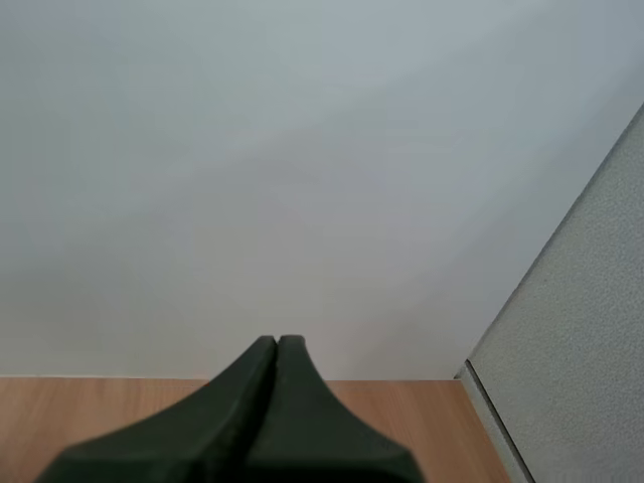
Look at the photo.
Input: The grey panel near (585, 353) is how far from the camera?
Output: About 17.2 in
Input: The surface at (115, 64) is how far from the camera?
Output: About 11.4 in
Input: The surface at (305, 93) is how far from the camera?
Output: About 12.8 in
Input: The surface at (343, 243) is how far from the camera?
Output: About 17.1 in
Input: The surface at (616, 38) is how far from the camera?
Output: About 13.4 in
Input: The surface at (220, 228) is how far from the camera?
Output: About 15.7 in
